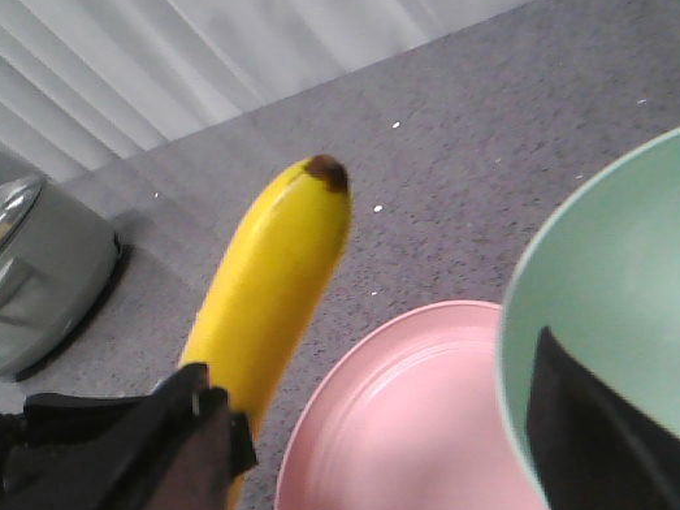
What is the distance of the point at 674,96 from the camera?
0.431 meters

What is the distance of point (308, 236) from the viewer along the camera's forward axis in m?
0.227

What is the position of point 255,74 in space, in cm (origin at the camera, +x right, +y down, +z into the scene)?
(-11.7, -24.9, 88.0)

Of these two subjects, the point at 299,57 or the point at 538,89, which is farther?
the point at 299,57

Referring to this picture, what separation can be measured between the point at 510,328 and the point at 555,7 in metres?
0.442

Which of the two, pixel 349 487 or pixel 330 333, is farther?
pixel 330 333

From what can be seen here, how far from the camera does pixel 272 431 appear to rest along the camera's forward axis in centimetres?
47.6

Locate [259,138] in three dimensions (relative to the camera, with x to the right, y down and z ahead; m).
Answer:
(-0.108, -0.156, 0.854)

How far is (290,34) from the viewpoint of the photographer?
2.607 ft

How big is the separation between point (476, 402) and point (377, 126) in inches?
14.84

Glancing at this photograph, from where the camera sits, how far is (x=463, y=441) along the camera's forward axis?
36.0 centimetres

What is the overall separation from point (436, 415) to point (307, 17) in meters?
0.545

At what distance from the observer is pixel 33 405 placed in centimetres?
28.2

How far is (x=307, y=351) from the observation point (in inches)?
19.98

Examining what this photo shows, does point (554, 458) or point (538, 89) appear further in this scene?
point (538, 89)

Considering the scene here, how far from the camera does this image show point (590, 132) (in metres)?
0.462

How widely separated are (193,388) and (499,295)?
1.120ft
